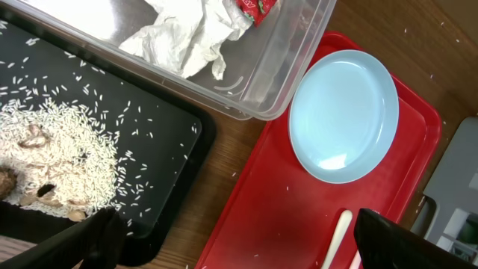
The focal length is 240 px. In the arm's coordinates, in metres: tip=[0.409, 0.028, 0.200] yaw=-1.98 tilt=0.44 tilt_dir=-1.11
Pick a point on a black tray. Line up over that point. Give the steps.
Black tray: pixel (30, 226)
Spot straight below the gripper: (188, 142)
Error right in the picture ≈ -0.165 m
Error up in the picture ≈ -0.082 m
Picture right, in the arm's axes = (cos(yaw), sin(yaw)) = (cos(-1.98), sin(-1.98)) = (-0.398, -0.917)
Picture up, in the arm's axes = (-sin(yaw), cos(yaw)) = (0.917, -0.398)
Move = error right * picture right + error up * picture up = -0.165 * (-0.398, -0.917) + (-0.082) * (0.917, -0.398) = (-0.010, 0.184) m
Goal = tip + move = (0.409, 0.028) + (-0.010, 0.184) = (0.399, 0.212) m
Length of the move = sqrt((-0.010)^2 + 0.184^2) = 0.184 m
Lined up before moving (within 0.02 m)? 0.184 >= 0.02, so no
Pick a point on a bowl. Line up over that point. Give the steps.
Bowl: pixel (344, 109)
Spot straight below the gripper: (188, 142)
Error right in the picture ≈ 0.224 m
Error up in the picture ≈ 0.041 m
Picture right, in the arm's axes = (cos(yaw), sin(yaw)) = (cos(-1.98), sin(-1.98)) = (-0.398, -0.917)
Picture up, in the arm's axes = (-sin(yaw), cos(yaw)) = (0.917, -0.398)
Move = error right * picture right + error up * picture up = 0.224 * (-0.398, -0.917) + 0.041 * (0.917, -0.398) = (-0.052, -0.222) m
Goal = tip + move = (0.409, 0.028) + (-0.052, -0.222) = (0.357, -0.194) m
Length of the move = sqrt((-0.052)^2 + (-0.222)^2) = 0.228 m
Lined up before moving (within 0.02 m)? 0.228 >= 0.02, so no
